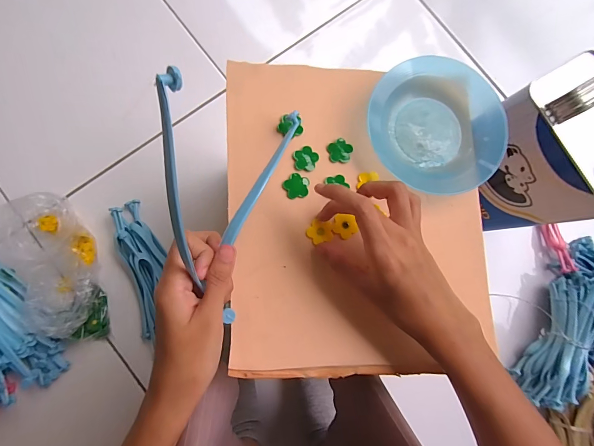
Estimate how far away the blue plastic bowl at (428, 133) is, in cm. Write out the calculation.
Edges: (366, 125), (508, 125)
Real span ≈ 13.4 cm
Span in the image = 508 - 366 = 142 px
Focal length ≈ 330 px
Depth = focal length * real span / span in the image = 330 * 13.4 / 142 = 31.1 cm
